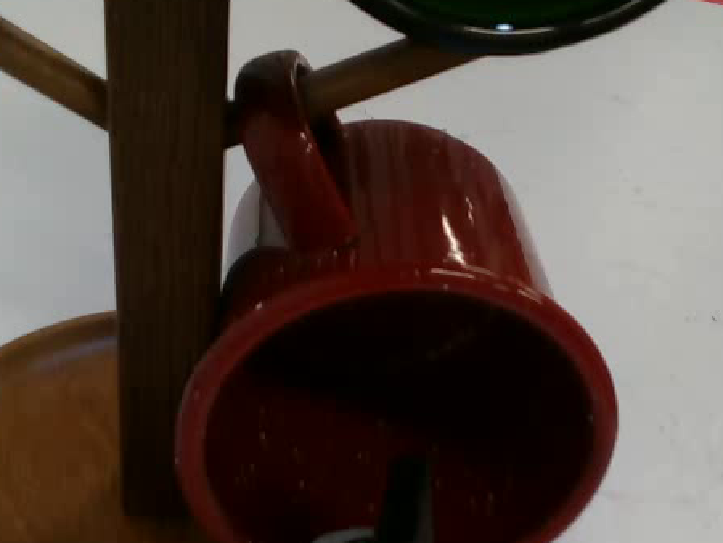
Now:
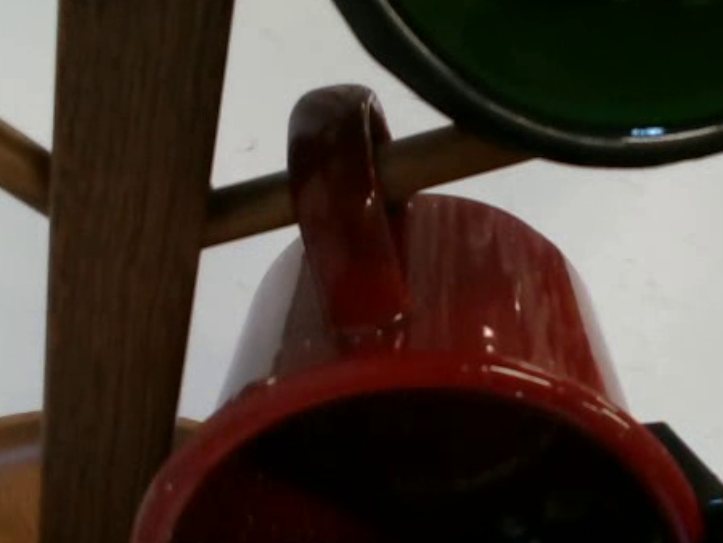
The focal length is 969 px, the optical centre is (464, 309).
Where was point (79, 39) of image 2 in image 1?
out of view
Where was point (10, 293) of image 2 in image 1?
[68, 230]
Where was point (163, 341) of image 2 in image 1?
[201, 225]
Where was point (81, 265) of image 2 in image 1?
[135, 166]
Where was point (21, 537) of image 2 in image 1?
[101, 416]
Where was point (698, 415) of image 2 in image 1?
[677, 301]
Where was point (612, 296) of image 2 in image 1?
[601, 205]
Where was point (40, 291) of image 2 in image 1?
[93, 228]
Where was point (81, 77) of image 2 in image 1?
[125, 19]
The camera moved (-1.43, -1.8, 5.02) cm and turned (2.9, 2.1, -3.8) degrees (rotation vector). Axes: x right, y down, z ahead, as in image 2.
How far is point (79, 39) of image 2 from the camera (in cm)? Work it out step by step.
Match in image 1: out of view, so can't triangulate
Depth: about 13.5 cm
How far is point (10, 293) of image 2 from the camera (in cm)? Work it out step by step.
Match in image 1: (68, 230)
Lens distortion: small
With the camera's turn undone = (68, 230) rotated by (-2.9, -2.1, 3.8) degrees = (32, 251)
Parallax in y = 251 - 293 = -42 px
Pixels from centre = 251 - 309 = -58 px
Depth = (focal length * move down - pixels from centre * move ahead) / parallax = (969 * (-1.8) - (-58) * 5.02) / (-42) = (-1744.2 - (-291.16)) / (-42) = -1453.04 / (-42) = 34.6 cm
